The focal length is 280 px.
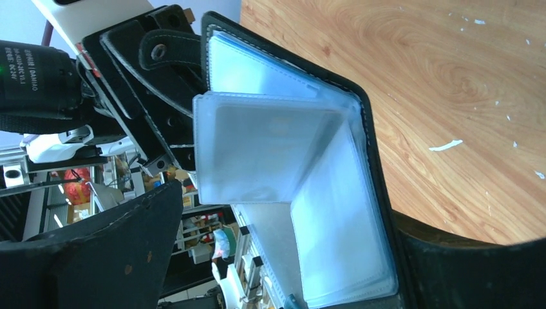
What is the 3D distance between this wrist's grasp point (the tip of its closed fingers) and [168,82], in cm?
7.9

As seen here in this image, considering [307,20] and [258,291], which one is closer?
[307,20]

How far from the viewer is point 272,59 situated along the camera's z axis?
10.5 cm

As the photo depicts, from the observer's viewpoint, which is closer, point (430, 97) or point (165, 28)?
point (165, 28)

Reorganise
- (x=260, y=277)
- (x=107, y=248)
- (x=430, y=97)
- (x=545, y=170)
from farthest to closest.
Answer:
(x=260, y=277) → (x=430, y=97) → (x=545, y=170) → (x=107, y=248)

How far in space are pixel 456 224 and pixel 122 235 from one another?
290mm

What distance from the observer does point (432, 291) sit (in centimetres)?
6.1

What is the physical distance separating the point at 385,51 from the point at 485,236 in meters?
0.206

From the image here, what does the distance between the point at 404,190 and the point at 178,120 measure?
0.845 feet

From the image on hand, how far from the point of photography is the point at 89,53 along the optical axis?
149 millimetres

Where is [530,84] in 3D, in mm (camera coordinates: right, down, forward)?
(187, -49, 197)

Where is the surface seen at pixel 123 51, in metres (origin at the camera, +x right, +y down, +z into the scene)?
(-0.079, -0.055, 0.148)

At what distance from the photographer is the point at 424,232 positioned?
0.078m

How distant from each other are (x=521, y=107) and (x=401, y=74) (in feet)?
0.363

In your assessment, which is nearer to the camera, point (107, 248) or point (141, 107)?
point (107, 248)

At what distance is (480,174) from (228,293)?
3.104ft

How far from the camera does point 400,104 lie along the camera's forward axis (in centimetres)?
29.8

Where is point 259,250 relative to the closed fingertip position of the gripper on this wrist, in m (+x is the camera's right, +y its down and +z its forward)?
(-0.025, 0.271, 0.665)

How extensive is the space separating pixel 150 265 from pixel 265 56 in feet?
0.307

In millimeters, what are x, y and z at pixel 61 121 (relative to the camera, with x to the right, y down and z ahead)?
(-176, -26, 231)

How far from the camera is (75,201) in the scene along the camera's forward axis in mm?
3887

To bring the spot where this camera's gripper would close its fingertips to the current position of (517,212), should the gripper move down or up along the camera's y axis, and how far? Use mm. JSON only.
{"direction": "down", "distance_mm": 29}

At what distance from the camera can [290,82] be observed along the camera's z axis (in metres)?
0.103

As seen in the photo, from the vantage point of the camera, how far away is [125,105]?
167 mm

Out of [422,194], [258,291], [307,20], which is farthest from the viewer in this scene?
[258,291]

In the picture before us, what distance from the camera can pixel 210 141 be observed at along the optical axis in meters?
0.107

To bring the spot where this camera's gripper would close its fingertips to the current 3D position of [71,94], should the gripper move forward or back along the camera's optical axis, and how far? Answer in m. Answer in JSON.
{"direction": "forward", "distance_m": 0.057}
